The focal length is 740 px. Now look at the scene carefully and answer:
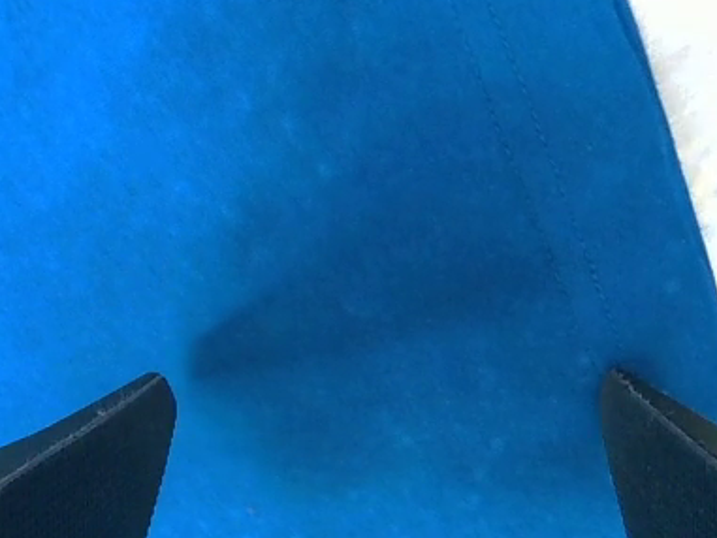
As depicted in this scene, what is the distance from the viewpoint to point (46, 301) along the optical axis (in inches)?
6.64

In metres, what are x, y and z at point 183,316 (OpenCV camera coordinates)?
(-0.038, 0.011, 0.163)

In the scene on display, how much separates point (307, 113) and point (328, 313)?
41 mm

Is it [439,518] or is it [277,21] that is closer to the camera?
[277,21]

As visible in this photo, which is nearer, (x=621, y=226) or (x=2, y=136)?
(x=621, y=226)

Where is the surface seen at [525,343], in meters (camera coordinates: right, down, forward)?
(0.034, 0.015, 0.148)

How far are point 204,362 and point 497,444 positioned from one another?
2.62 inches

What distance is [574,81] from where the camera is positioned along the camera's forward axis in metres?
0.13

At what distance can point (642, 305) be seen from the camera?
0.459 ft

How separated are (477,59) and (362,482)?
0.310 feet

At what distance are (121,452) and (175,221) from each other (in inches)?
1.99

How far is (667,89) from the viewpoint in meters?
0.13

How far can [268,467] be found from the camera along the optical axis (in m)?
0.17

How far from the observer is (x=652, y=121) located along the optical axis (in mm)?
130

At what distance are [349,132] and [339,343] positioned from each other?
0.145ft

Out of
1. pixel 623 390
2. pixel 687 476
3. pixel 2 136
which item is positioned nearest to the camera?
pixel 687 476

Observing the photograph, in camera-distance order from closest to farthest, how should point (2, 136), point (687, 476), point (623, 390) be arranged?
point (687, 476), point (623, 390), point (2, 136)

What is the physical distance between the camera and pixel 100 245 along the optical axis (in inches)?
6.35

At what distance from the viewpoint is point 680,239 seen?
13.5cm

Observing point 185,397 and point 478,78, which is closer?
point 478,78

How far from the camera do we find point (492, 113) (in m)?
0.14

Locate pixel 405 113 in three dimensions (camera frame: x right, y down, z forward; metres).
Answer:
(0.009, -0.029, 0.139)

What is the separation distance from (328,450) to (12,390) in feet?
0.25
